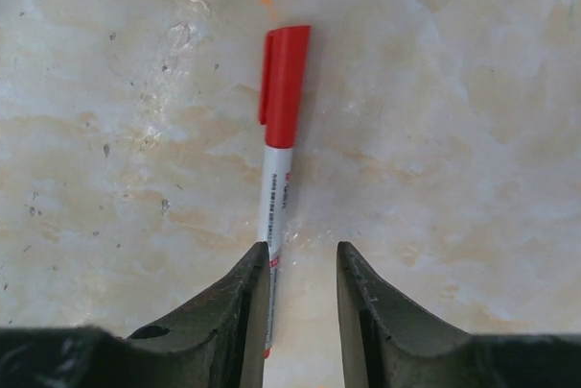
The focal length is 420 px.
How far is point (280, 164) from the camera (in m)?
0.155
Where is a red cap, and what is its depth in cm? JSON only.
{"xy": [286, 40], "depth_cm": 13.7}
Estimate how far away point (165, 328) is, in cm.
7.3
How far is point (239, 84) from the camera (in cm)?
14.9
